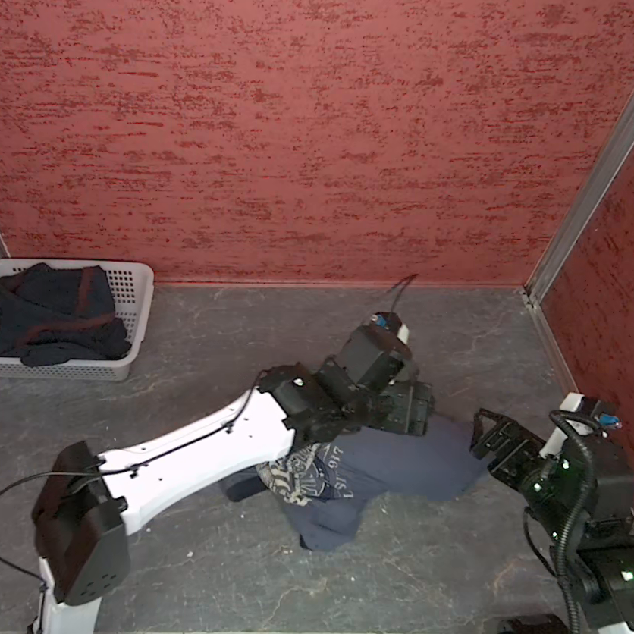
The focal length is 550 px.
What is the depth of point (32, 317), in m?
1.060
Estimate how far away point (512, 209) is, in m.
1.120
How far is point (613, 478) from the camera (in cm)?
52.0
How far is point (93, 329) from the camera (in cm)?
109.8
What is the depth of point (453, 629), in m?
0.801
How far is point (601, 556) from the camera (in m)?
0.521
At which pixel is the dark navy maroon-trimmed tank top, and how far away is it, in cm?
(42, 315), 107.5 cm
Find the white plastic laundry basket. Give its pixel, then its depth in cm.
(42, 318), 107.0 cm
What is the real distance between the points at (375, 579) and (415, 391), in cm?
34.3
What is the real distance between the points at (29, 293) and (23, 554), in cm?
49.8
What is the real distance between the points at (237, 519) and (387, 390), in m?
0.371
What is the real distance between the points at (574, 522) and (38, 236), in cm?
107.3
